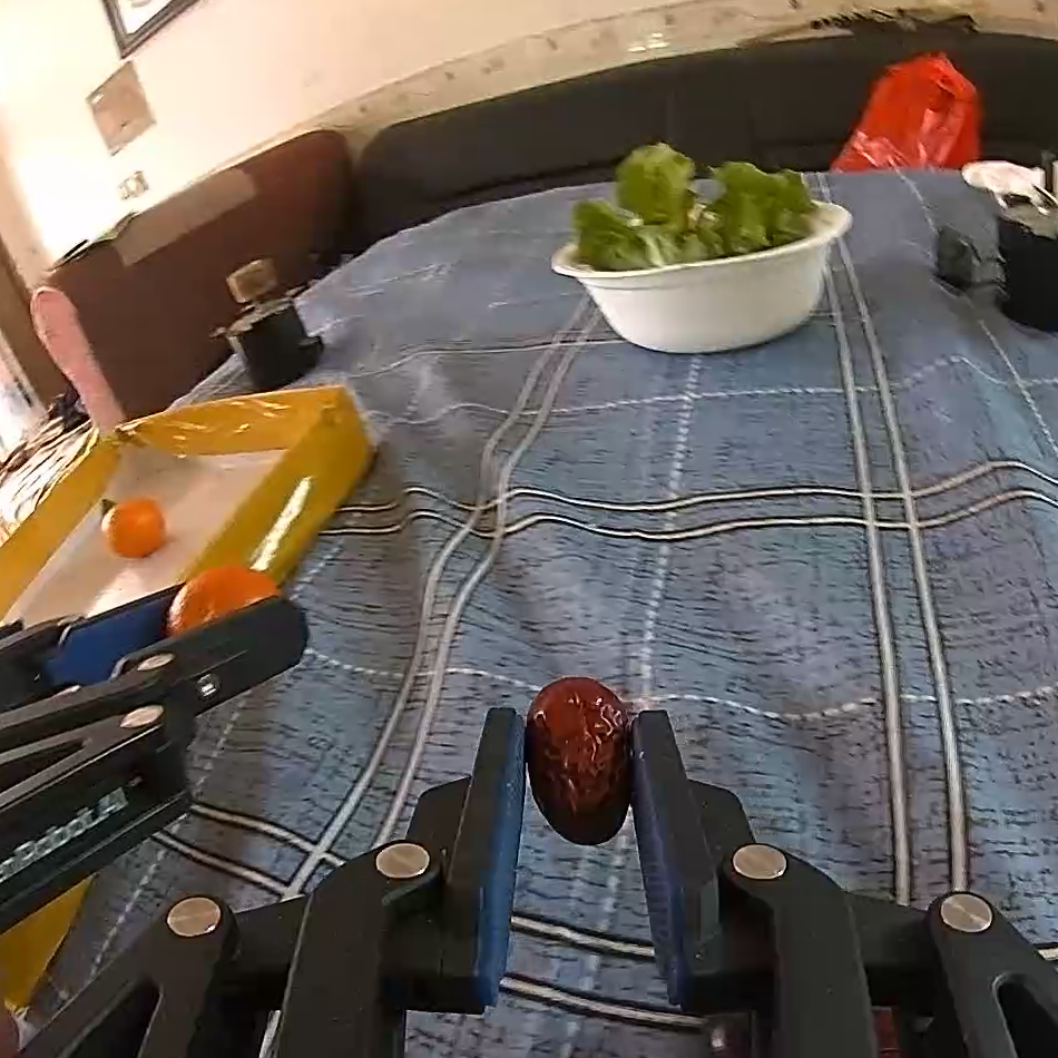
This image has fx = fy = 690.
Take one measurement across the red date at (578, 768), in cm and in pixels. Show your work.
True span ≈ 3.2 cm
Endpoints: (577, 844), (580, 677)
Span in the image = √((580 − 577)² + (844 − 677)²) = 167 px
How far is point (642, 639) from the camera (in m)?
0.20
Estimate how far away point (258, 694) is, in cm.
23.2
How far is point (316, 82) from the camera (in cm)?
153.3
